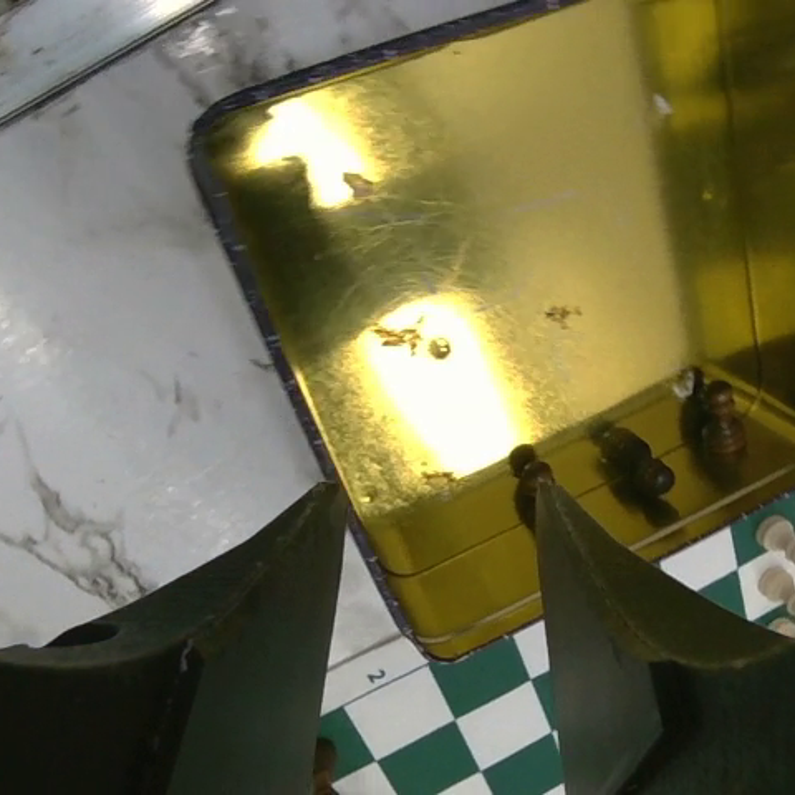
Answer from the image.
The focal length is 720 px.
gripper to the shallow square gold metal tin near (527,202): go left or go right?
right
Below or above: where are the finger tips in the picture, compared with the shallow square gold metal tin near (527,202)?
below
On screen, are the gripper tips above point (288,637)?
yes
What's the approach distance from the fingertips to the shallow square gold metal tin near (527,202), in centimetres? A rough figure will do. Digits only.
12
